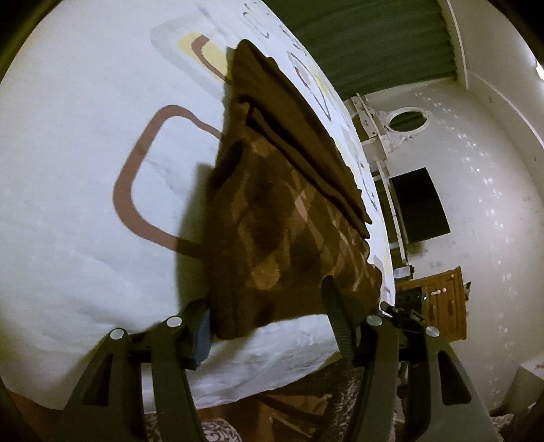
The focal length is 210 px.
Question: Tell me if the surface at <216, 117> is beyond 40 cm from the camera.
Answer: No.

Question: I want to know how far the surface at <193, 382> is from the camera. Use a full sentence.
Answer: The depth at the surface at <193, 382> is 8.7 cm.

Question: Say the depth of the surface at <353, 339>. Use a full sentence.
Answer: From the look of it, the surface at <353, 339> is 7.0 cm from the camera.

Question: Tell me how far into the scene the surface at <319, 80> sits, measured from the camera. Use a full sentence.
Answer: From the viewpoint of this photo, the surface at <319, 80> is 79.9 cm away.

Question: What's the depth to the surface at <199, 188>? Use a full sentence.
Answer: Relative to the camera, the surface at <199, 188> sits at a depth of 12.2 cm.

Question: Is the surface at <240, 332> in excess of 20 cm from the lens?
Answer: No.

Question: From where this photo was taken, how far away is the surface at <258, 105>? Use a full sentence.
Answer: The distance from the camera to the surface at <258, 105> is 17.5 cm.

